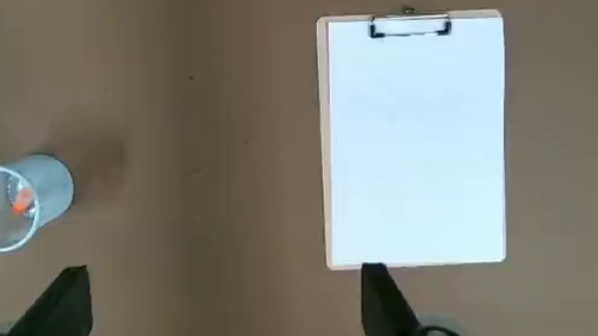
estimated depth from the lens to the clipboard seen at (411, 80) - 56 cm.
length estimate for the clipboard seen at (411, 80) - 32 cm.
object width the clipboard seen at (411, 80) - 22 cm.
